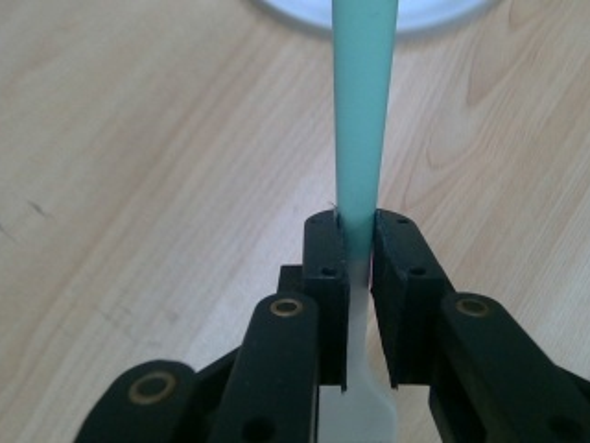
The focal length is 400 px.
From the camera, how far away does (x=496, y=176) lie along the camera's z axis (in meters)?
0.210

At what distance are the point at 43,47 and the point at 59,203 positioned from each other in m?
0.102

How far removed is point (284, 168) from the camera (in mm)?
222

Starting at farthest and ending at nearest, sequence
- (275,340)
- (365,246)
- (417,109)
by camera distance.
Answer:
1. (417,109)
2. (365,246)
3. (275,340)

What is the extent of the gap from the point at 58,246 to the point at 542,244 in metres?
0.261

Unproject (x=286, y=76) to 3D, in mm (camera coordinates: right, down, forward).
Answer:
(-5, -84, 233)

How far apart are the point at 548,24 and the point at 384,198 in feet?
0.467

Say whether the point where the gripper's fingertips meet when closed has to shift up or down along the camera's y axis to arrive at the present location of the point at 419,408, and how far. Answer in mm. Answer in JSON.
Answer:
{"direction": "down", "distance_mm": 84}

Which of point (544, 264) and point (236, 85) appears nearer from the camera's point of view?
point (544, 264)

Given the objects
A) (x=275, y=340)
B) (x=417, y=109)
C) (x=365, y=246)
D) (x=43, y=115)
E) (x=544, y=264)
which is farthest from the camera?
(x=43, y=115)

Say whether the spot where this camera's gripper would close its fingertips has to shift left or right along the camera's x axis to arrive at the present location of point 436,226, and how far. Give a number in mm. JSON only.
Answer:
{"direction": "right", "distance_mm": 59}

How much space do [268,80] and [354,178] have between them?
165 mm

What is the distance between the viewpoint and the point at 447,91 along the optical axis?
22.2cm

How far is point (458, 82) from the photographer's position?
0.222 metres

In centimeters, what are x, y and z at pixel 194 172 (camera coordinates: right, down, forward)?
(-5.6, -2.7, 22.7)

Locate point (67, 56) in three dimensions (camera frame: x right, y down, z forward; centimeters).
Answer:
(-13.8, -10.1, 25.0)

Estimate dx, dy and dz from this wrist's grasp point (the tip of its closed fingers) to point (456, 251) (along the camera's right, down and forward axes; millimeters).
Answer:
(69, 8, 92)

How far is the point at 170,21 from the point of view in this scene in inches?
9.75

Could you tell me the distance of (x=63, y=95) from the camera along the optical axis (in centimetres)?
24.5

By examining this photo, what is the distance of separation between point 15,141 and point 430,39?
0.250 metres

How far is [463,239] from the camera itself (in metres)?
0.205

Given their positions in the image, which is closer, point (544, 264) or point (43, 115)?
point (544, 264)

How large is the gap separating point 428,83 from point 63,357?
24.8 centimetres

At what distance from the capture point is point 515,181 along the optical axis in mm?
209

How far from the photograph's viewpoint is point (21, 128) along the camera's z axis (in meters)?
0.243

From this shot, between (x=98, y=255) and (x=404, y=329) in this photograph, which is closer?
(x=404, y=329)

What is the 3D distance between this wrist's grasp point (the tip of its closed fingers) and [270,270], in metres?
0.105
